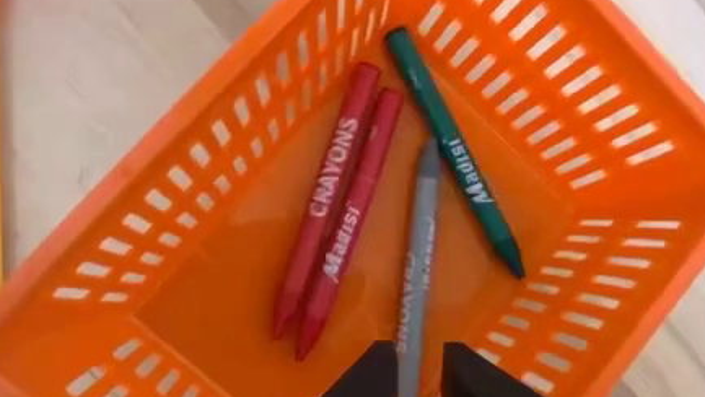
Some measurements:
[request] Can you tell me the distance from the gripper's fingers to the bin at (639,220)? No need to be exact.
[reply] 9 centimeters
